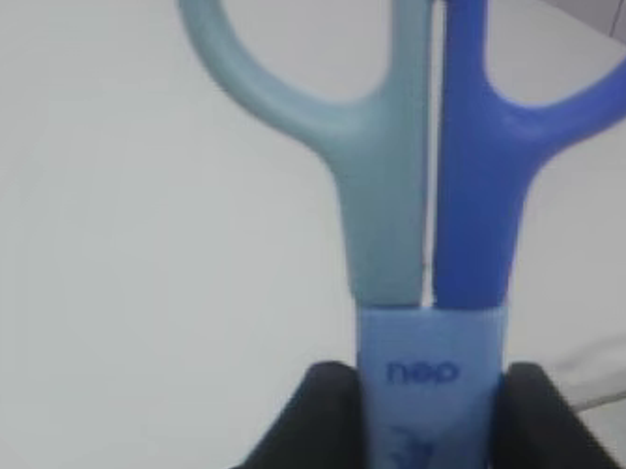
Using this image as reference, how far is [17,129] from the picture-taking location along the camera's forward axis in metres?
0.499

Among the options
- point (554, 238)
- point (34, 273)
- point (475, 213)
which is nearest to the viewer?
point (475, 213)

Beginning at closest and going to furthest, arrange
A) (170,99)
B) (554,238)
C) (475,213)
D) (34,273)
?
(475,213), (34,273), (554,238), (170,99)

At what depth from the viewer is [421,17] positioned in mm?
95

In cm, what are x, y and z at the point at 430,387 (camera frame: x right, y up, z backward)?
(1.4, -1.8, -10.8)

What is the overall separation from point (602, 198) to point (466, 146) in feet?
1.545

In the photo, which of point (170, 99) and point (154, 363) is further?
point (170, 99)

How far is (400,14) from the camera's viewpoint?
0.313 feet

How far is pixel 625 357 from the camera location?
0.405 metres

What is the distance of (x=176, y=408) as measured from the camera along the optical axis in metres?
0.339

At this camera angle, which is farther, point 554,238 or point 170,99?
point 170,99

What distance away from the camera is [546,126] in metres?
0.099

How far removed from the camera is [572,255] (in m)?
0.477

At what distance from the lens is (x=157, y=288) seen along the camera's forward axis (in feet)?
1.304

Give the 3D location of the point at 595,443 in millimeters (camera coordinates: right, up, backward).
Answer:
(29, -22, -94)

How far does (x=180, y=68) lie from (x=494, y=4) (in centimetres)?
40.2

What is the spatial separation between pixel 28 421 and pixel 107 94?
0.274 metres

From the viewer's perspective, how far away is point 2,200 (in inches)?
17.27

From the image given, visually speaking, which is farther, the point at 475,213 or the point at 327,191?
the point at 327,191

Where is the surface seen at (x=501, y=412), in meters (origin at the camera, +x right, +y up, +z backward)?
(0.022, -0.021, -0.106)

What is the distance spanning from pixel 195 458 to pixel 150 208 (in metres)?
0.163

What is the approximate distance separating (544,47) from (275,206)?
415mm

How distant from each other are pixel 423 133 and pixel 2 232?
1.146 ft
